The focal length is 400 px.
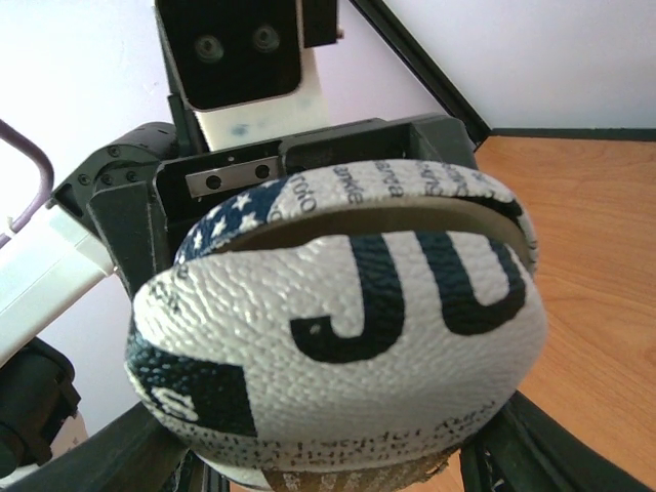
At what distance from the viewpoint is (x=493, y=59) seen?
56.1 centimetres

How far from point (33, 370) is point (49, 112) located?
42.2 cm

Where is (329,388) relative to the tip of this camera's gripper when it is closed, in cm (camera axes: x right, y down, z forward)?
(-0.1, -1.3, -4.2)

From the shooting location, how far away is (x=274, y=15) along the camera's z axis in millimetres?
121

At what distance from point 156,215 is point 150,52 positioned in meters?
0.579

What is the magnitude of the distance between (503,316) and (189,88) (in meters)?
0.117

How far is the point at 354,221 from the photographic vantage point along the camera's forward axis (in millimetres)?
57

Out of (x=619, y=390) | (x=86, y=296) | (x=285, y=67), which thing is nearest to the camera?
(x=285, y=67)

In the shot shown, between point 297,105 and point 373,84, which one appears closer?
point 297,105

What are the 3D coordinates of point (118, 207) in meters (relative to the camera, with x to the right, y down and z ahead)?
(-0.067, -0.012, 0.127)

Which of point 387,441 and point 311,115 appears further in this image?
point 311,115

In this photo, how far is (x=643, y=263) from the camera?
13.79 inches

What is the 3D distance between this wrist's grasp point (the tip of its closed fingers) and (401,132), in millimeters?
93

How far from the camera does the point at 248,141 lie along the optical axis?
15.2 cm

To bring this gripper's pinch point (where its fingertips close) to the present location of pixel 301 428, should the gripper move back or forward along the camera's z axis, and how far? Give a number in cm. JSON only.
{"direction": "back", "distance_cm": 3.8}

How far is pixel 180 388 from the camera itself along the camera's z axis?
52mm

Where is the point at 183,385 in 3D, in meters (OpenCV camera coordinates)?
(-0.019, 0.019, 0.052)

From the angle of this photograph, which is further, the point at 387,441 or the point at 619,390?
the point at 619,390

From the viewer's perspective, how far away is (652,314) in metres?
0.320

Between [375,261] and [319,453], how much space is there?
0.033 meters

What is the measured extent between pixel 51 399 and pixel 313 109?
0.349 meters

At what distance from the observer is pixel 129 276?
11.0 cm

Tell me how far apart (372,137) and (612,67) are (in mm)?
430

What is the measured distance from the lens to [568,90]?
503 millimetres

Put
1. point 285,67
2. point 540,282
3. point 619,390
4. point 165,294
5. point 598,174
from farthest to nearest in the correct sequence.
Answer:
point 598,174 > point 540,282 > point 619,390 > point 285,67 > point 165,294

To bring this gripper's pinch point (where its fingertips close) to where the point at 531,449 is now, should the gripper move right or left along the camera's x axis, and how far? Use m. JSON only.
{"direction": "right", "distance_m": 0.032}

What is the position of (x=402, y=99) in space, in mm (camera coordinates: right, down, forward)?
(132, -256, 710)
